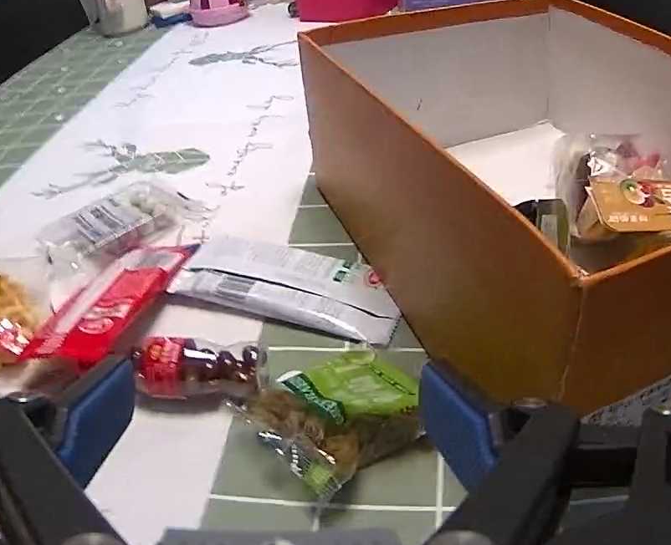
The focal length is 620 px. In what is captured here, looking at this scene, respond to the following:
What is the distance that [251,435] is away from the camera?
0.950 ft

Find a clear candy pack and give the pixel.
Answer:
(112, 221)

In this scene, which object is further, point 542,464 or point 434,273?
point 434,273

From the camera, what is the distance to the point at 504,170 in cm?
45.6

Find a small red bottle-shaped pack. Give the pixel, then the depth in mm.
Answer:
(197, 362), 298 mm

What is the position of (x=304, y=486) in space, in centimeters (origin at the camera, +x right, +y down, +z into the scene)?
(-1.2, 9.4, 26.5)

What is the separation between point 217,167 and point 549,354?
0.373 meters

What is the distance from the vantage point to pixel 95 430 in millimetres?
107

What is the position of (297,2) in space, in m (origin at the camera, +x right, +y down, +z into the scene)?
(-0.050, -0.382, 0.837)

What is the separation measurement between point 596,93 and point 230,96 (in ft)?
1.238

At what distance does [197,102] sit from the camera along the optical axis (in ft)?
2.104

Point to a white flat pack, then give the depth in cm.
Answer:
[289, 287], 35.8 cm

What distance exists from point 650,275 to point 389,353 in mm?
165

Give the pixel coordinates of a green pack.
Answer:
[344,408]

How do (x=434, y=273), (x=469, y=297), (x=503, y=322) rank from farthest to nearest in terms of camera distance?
(x=434, y=273), (x=469, y=297), (x=503, y=322)

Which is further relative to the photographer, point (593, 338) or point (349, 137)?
point (349, 137)

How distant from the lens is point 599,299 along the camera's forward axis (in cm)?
17.8

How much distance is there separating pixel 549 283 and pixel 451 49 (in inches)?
11.81

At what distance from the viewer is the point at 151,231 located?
431 millimetres

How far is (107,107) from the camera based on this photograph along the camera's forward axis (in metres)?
0.668

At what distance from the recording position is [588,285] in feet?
0.569
